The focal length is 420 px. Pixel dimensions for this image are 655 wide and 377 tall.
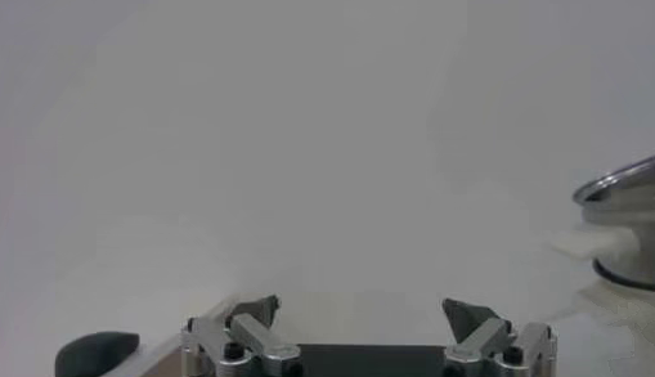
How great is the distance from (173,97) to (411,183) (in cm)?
39.2

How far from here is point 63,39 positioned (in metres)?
0.673

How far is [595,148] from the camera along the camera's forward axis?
62.2 cm

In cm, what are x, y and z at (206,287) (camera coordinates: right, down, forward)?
(-20.1, 16.5, 70.8)

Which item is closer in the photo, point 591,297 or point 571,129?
point 591,297

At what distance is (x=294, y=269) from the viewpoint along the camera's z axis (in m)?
0.688

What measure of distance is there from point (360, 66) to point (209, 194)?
0.311m

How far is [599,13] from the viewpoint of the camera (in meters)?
0.603

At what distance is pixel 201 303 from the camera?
71.4 cm

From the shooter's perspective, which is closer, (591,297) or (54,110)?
(591,297)

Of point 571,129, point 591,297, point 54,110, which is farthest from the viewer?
point 54,110

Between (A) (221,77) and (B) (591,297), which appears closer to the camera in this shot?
(B) (591,297)

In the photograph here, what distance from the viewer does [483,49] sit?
0.619 meters

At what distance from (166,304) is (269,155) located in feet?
1.023

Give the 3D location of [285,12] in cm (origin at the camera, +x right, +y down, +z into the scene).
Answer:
(-6.2, -26.0, 63.5)

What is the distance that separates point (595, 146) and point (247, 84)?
0.536m

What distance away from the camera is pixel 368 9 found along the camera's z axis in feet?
2.051

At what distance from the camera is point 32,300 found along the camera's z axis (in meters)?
0.747

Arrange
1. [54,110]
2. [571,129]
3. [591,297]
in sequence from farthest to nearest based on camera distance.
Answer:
[54,110], [571,129], [591,297]

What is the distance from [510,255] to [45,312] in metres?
0.793

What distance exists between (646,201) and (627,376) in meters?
0.267

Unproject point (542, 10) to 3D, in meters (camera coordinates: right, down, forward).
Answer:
(0.313, -0.258, 0.607)

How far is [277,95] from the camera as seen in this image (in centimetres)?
65.3
